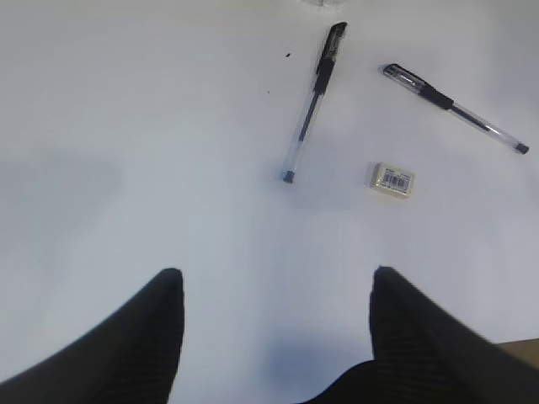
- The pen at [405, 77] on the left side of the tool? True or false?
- False.
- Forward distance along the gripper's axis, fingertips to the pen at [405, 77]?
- 11.0 in.
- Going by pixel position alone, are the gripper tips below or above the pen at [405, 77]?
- Below.
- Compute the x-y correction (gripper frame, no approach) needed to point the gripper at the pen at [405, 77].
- 4.6 in to the right / 1.3 in up.
